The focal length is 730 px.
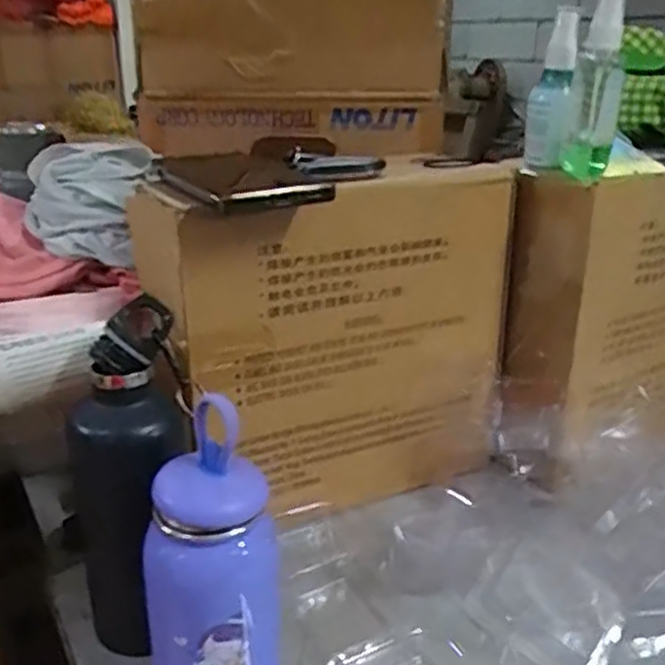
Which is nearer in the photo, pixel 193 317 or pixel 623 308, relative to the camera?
pixel 193 317

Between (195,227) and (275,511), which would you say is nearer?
(195,227)

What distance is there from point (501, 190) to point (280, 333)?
0.213 meters

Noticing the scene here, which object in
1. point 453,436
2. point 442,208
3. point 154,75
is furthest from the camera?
point 154,75

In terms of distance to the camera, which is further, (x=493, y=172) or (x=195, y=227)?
(x=493, y=172)

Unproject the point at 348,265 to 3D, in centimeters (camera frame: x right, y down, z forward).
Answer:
(1.2, -4.9, 54.1)

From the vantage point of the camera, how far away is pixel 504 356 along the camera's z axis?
639 mm

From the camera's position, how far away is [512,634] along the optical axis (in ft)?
1.573

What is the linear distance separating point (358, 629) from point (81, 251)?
376 mm

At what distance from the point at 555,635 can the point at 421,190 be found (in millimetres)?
326

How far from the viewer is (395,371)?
59.5cm

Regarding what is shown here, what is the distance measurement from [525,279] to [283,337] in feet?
0.717

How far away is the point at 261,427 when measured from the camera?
555mm

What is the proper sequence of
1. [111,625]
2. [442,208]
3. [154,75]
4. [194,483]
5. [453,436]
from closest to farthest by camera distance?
[194,483] < [111,625] < [442,208] < [453,436] < [154,75]

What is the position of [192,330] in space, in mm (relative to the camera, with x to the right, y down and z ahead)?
(-98, -2, 508)

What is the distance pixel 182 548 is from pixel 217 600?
0.108 feet

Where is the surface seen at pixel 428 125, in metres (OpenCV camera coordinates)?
(0.101, -0.219, 0.773)

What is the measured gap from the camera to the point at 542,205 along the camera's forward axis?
582 mm

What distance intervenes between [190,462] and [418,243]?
0.259 m

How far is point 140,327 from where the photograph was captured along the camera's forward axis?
0.432m

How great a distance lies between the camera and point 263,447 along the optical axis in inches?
22.09

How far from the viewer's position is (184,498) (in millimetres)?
389

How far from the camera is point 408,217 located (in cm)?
55.1
